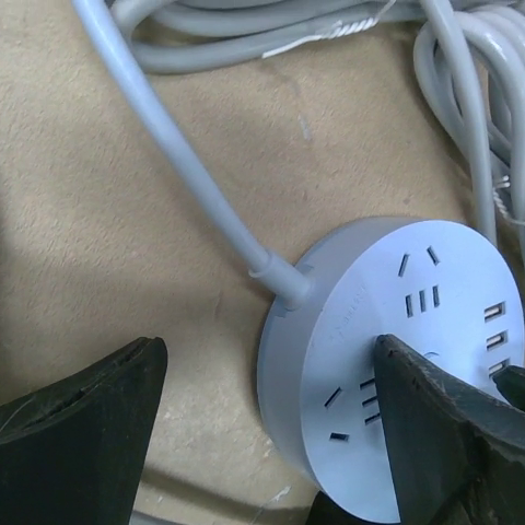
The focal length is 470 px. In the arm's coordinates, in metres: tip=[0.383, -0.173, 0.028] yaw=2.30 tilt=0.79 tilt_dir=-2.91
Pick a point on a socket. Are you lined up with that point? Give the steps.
Socket: pixel (413, 281)
Where the gripper would land if lowered straight down: (242, 329)
Gap right in the image ~ 0.049 m
Gap up in the image ~ 0.019 m
Image right, in the arm's axes = (cos(yaw), sin(yaw)) = (cos(2.30), sin(2.30)) = (-0.666, 0.746)
Image up, in the arm's axes = (-sin(yaw), cos(yaw)) = (-0.746, -0.666)
Move = gap right * image right + gap up * image up = 0.049 * (-0.666, 0.746) + 0.019 * (-0.746, -0.666) = (-0.047, 0.024) m
Goal = tip + move = (0.383, -0.173) + (-0.047, 0.024) = (0.336, -0.149) m
Length of the move = sqrt((-0.047)**2 + 0.024**2) = 0.053 m
Lined up (within 0.02 m)? 0.053 >= 0.02, so no
